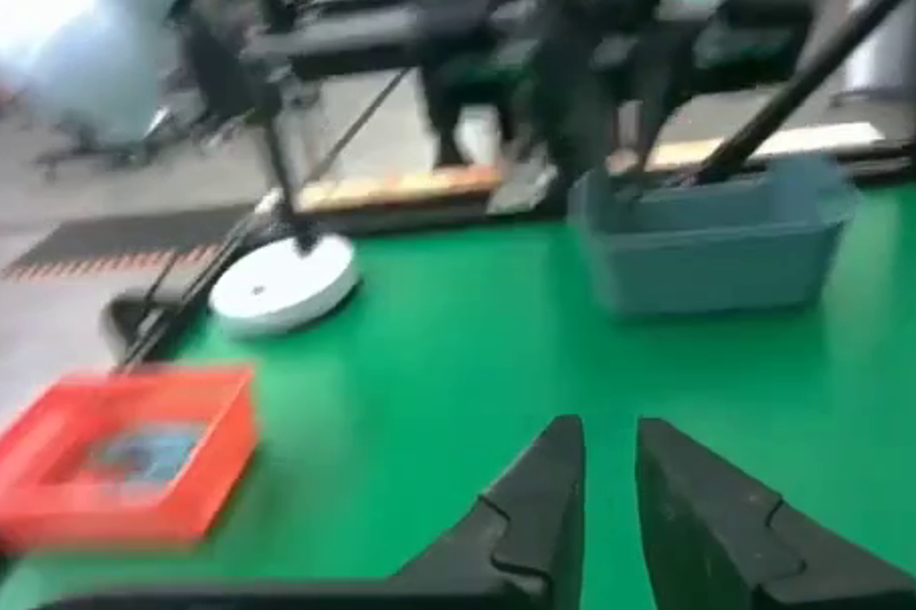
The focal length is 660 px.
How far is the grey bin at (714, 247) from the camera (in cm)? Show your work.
Physical size ≈ 18.4 cm
Opposite edges: (584, 248), (842, 227)
Apparent size = sqrt((842 - 584)^2 + (248 - 227)^2) = 259 px
Distance from the camera = focal length * physical size / apparent size = 660 * 18.4 / 259 = 46.9 cm
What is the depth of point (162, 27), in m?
0.49
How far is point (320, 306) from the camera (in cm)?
58.2
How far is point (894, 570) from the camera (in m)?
0.06
